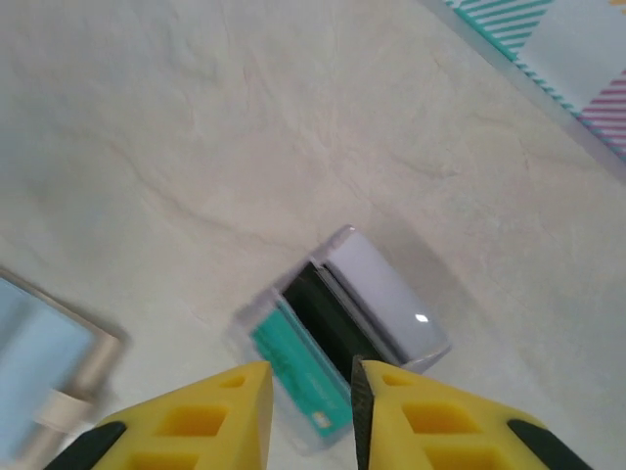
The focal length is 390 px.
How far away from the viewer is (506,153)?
352 millimetres

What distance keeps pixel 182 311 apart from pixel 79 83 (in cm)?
26.1

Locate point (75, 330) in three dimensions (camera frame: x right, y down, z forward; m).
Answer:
(-0.177, 0.072, 0.290)

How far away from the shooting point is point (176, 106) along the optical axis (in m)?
0.37

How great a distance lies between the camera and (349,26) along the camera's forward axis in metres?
0.41

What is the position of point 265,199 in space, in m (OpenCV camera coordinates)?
(-0.038, -0.032, 0.338)

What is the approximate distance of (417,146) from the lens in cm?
35.5

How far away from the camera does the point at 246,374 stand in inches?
3.18

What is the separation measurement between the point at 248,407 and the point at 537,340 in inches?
11.84

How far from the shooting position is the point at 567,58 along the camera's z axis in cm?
35.7

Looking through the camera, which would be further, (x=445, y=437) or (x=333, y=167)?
(x=333, y=167)

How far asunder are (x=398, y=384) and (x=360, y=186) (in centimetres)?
27.6

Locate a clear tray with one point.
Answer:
(245, 323)

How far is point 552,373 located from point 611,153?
214 mm

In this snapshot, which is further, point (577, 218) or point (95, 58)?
point (95, 58)

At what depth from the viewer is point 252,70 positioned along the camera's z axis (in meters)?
0.39

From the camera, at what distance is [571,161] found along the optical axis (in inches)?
13.73

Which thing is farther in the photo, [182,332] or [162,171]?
[162,171]
